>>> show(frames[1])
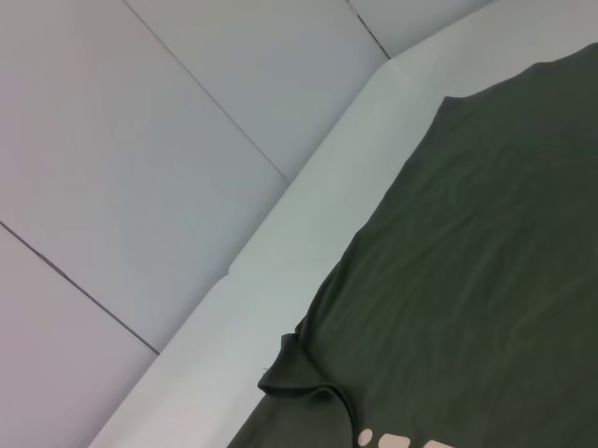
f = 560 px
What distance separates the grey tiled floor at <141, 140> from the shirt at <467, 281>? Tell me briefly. I'd say 24.4 inches.
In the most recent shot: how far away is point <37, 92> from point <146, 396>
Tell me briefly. About 18.2 inches, straight-line.
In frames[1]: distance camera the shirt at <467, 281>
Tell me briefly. 18.5 inches or so.
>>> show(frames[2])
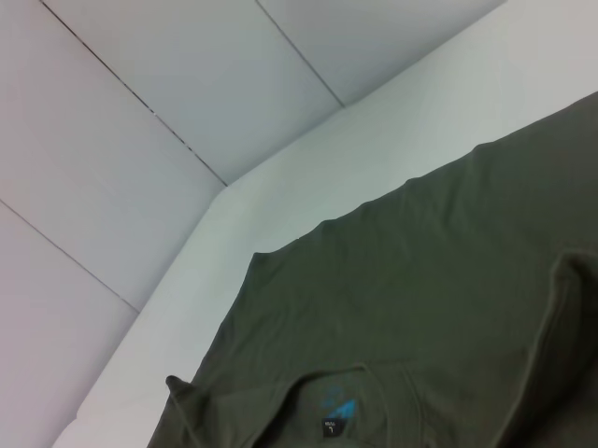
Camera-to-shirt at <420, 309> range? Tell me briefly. The camera is 18.2 inches from the shirt at <420, 309>.
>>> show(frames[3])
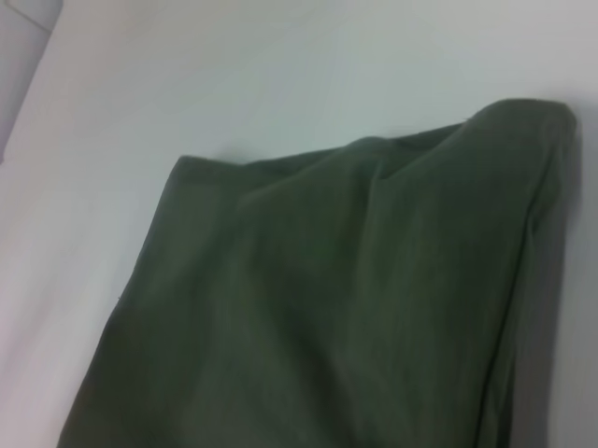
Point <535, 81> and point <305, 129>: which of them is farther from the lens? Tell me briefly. Point <305, 129> is further away.
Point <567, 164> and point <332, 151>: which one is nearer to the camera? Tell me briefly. Point <567, 164> is closer to the camera.
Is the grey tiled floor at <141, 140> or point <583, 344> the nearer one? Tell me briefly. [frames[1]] Going with point <583, 344>.
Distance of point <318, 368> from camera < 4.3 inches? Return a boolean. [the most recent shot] false
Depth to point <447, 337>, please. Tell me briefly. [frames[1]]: 17.2 inches.
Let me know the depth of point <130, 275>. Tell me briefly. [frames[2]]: About 43.0 inches from the camera.
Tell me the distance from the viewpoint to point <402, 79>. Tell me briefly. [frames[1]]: I'd say 40.6 inches.
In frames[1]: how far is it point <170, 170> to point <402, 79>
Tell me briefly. Around 17.5 inches.
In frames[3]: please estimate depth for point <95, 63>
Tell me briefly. The camera is 26.3 inches from point <95, 63>.
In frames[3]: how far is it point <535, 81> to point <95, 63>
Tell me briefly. Around 22.0 inches.
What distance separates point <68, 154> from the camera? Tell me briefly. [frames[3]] Around 24.0 inches.
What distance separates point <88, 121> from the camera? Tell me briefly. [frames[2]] 44.1 inches from the camera.
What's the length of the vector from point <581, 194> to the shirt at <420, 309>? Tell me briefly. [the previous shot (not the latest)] Somewhere around 5.9 inches.
